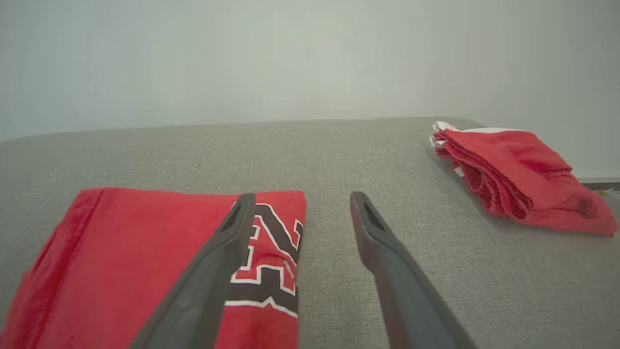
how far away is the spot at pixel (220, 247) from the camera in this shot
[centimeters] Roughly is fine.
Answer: 8 cm, roughly.
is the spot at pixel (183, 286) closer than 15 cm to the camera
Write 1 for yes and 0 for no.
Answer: 1
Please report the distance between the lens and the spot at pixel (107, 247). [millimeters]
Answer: That's 187 mm.
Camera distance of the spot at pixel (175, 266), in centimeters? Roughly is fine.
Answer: I'd estimate 18 cm.
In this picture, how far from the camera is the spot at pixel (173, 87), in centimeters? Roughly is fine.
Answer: I'd estimate 56 cm.
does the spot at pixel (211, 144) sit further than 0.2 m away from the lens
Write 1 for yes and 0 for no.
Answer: 1
